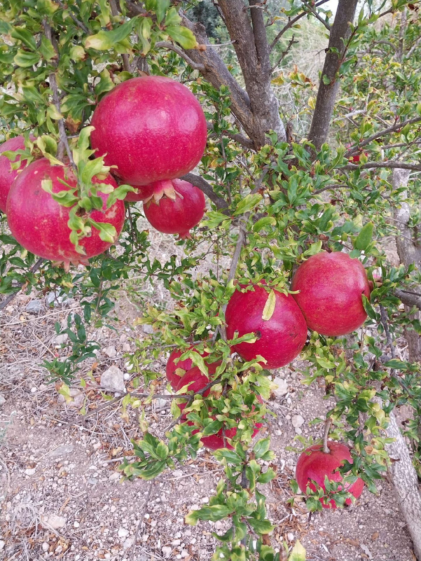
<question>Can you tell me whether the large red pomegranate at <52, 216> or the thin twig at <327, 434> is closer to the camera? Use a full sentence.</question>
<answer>In the comparison between the large red pomegranate at <52, 216> and the thin twig at <327, 434>, the closer to the camera is the large red pomegranate.</answer>
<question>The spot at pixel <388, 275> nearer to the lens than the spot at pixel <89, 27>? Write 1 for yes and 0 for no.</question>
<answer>0</answer>
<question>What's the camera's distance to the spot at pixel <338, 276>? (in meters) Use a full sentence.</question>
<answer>The spot at pixel <338, 276> sits 0.548m from the camera.</answer>
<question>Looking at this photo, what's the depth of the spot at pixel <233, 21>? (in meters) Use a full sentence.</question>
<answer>The camera depth at the spot at pixel <233, 21> is 0.607m.</answer>
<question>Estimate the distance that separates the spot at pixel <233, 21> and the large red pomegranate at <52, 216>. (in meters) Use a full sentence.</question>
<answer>A straight line from the spot at pixel <233, 21> to the large red pomegranate at <52, 216> would be 0.340m long.</answer>
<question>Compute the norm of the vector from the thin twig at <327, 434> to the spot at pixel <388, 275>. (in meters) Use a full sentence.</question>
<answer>A straight line from the thin twig at <327, 434> to the spot at pixel <388, 275> would be 0.254m long.</answer>
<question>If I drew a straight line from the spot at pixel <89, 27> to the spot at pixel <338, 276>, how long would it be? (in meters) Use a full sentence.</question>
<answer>The direct distance between the spot at pixel <89, 27> and the spot at pixel <338, 276> works out to 0.331m.</answer>
